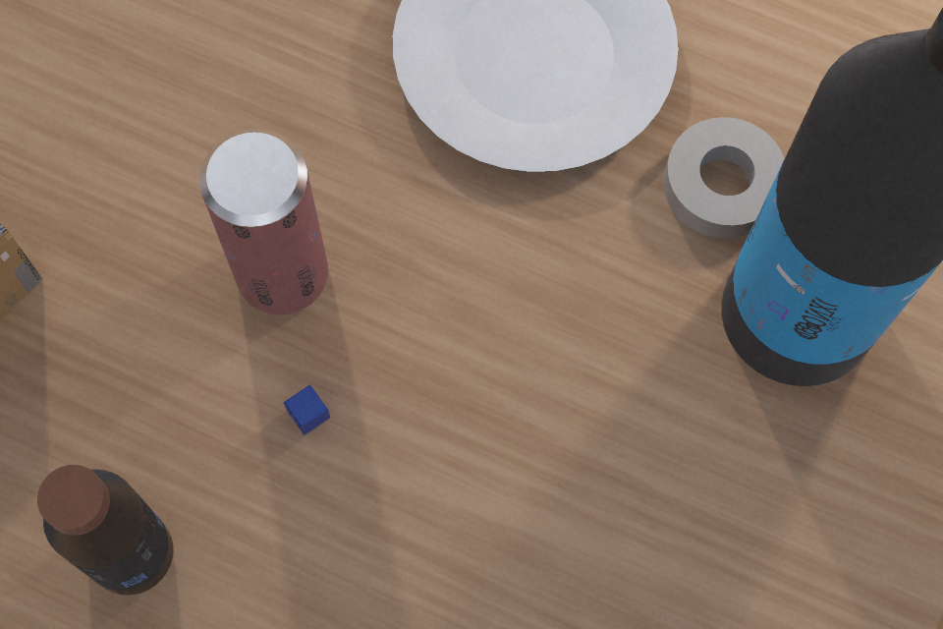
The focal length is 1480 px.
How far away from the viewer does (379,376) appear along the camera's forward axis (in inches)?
32.67

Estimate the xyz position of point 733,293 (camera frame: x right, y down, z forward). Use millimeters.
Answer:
(143, -12, 809)

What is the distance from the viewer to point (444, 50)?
0.894m

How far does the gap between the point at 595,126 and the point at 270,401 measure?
24.9 centimetres

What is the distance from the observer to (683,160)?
33.72 inches

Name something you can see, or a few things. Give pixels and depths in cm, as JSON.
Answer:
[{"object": "can", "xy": [265, 219], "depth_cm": 71.9}, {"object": "bottle", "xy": [104, 529], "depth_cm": 68.8}]

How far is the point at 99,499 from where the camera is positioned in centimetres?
67.1

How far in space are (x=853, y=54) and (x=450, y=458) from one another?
318mm

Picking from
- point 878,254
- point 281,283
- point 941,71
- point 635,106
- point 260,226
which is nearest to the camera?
point 941,71

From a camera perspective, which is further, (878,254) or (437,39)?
(437,39)

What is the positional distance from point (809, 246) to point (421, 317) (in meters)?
0.248

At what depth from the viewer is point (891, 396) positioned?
829 millimetres

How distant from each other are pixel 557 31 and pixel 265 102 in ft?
0.597

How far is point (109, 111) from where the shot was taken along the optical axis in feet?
2.905

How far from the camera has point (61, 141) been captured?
878 millimetres

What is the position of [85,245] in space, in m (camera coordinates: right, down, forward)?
(-0.223, -0.040, 0.856)

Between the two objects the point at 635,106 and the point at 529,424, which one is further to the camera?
the point at 635,106

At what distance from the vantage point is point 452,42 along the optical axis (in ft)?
2.945
